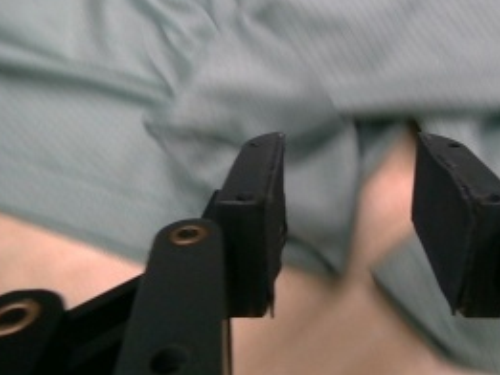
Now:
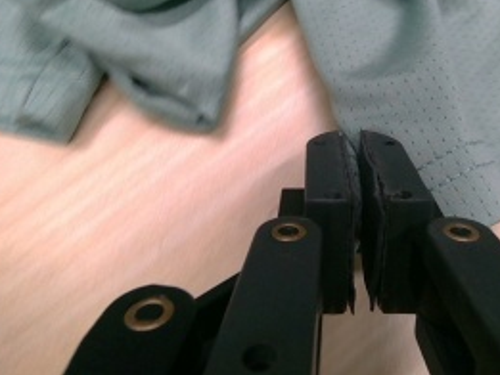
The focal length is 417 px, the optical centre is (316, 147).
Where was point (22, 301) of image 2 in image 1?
out of view
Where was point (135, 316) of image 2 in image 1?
on the gripper
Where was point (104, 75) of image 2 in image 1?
hidden
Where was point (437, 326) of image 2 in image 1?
on the gripper
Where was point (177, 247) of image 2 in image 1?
out of view
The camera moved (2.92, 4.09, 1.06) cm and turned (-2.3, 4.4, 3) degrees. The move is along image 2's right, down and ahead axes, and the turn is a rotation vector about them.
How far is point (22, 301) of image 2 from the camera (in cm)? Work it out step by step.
In image 1: out of view, so can't triangulate
Depth ≈ 10.1 cm
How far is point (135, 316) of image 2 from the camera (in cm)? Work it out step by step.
In image 1: it moves with the camera, so can't triangulate
Depth ≈ 5.6 cm
